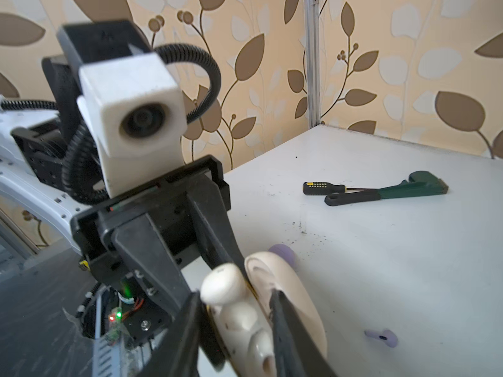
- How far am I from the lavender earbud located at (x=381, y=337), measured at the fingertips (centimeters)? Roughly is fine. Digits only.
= 27
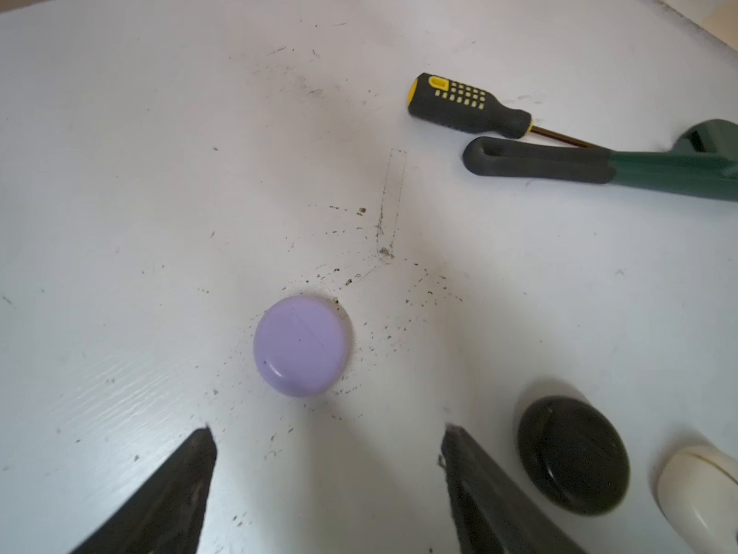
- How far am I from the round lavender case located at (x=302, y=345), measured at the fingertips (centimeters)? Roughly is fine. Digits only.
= 6
